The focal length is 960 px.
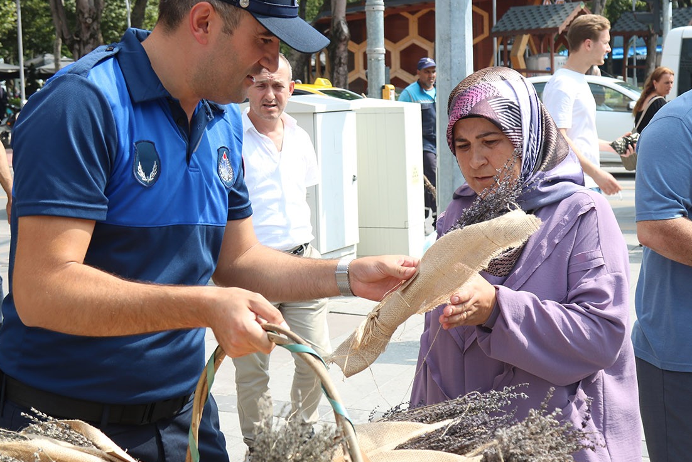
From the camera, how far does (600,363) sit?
240 centimetres

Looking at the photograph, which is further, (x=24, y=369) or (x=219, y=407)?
(x=219, y=407)

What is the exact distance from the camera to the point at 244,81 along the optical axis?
6.87 ft

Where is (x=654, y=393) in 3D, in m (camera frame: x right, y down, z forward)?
(0.99, 0.52, 3.05)

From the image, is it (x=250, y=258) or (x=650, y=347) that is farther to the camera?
(x=650, y=347)

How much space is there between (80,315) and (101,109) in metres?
0.43

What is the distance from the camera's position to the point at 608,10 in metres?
57.4

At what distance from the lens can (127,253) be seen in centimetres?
205

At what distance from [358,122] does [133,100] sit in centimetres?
710

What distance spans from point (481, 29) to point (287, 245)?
121ft

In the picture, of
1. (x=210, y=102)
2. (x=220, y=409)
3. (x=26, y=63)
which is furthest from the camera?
(x=26, y=63)

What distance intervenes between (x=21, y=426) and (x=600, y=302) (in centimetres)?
140

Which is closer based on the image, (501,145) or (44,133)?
(44,133)

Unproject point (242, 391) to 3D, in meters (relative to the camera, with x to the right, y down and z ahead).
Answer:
(-0.52, 0.80, 4.80)

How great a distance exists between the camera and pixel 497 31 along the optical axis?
110ft

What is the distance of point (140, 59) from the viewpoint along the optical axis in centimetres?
214

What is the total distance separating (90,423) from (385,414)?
2.19 ft

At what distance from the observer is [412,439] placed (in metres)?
1.81

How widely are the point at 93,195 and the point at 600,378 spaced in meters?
1.38

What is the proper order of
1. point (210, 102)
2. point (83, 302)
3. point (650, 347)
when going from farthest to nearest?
1. point (650, 347)
2. point (210, 102)
3. point (83, 302)

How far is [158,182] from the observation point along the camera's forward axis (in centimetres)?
207

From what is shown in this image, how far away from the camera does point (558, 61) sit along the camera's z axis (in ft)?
121

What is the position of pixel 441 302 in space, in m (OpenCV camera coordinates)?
(0.21, 0.16, 2.10)
